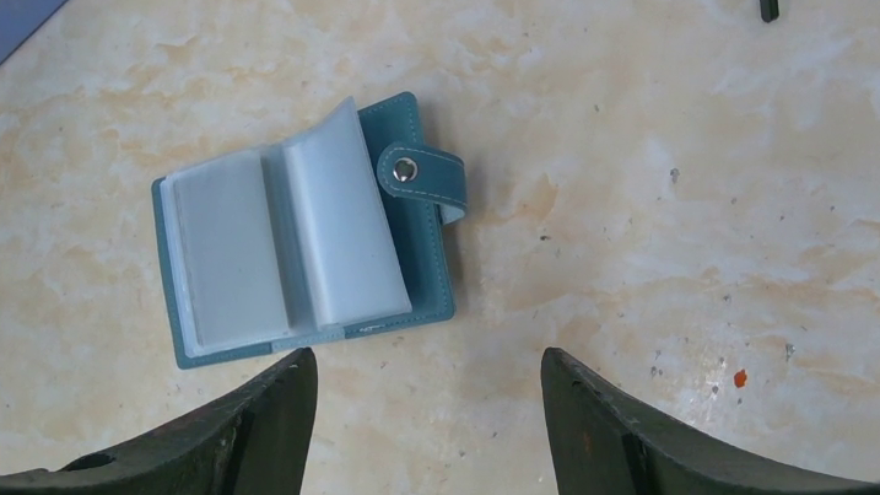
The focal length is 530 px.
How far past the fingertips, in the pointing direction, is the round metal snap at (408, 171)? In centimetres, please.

9.0 centimetres

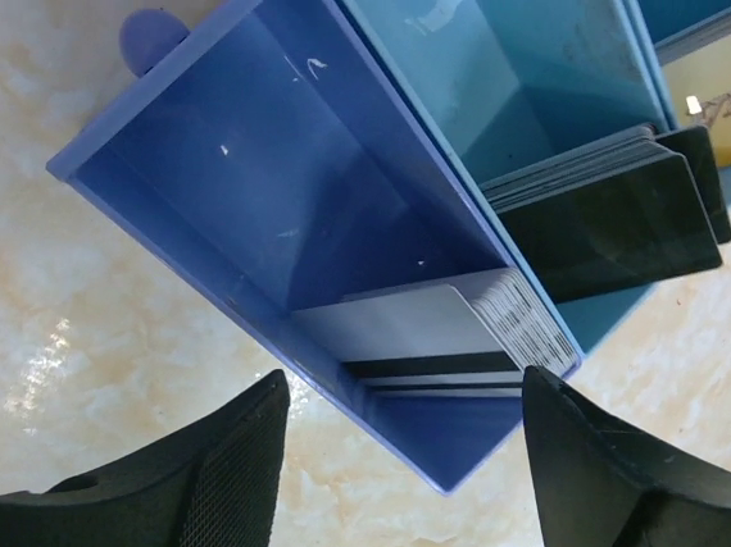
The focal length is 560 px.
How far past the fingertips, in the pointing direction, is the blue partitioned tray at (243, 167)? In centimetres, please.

8.7 centimetres

